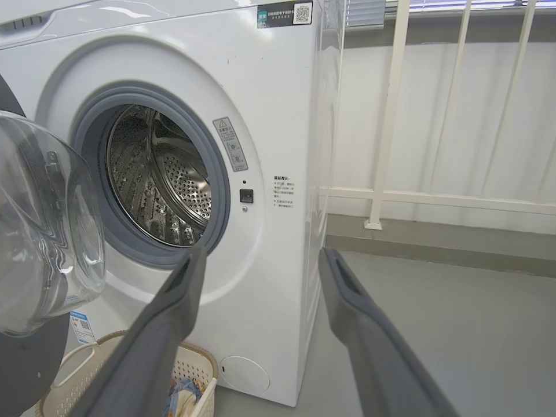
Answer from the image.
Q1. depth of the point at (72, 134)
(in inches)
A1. 18.5 in

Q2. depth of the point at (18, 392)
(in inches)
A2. 9.5 in

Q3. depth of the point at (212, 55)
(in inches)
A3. 14.1 in

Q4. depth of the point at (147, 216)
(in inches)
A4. 24.2 in

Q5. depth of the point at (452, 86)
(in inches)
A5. 39.7 in

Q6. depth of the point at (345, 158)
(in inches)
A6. 46.4 in

